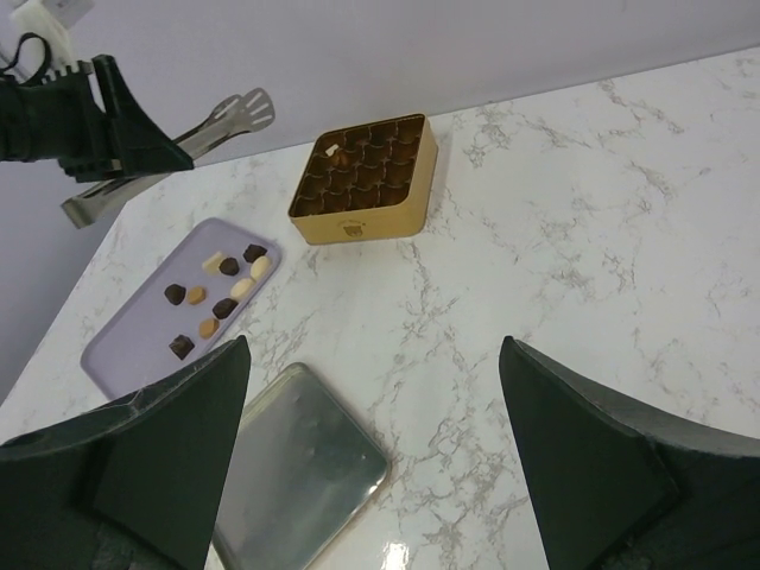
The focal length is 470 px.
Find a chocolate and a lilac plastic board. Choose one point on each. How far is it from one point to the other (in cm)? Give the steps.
Chocolate: at (175, 291), depth ≈ 70.4 cm
Lilac plastic board: at (127, 356), depth ≈ 67.9 cm
Difference across the image ≈ 11.3 cm
Depth difference = 70.4 − 67.9 = 2.5 cm
Total distance = √(difference across the image² + depth difference²) = √(11.3² + 2.5²) = 11.6 cm
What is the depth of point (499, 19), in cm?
61.7
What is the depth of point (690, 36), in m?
0.59
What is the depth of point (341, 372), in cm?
52.8
